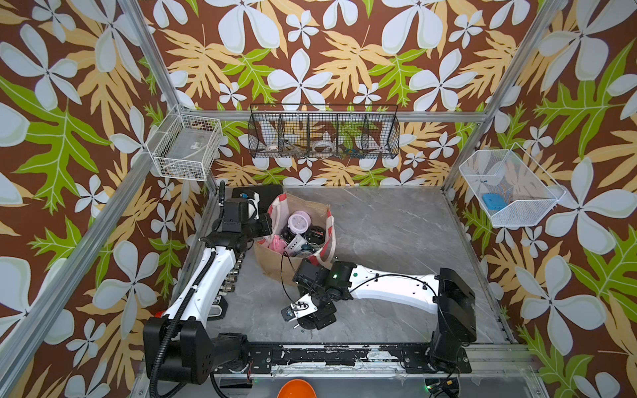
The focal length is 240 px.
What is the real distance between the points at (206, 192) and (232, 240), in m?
0.753
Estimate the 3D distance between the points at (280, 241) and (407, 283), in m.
0.561
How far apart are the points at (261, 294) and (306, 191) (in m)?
0.555
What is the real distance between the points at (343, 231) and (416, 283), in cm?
59.5
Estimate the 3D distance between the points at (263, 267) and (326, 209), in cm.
31.4
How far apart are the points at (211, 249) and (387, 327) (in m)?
0.631
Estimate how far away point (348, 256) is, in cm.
99.0
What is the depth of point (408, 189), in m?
1.244
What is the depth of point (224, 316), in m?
0.837
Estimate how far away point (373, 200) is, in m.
1.191
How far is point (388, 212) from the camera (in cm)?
114.7
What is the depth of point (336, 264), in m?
0.580
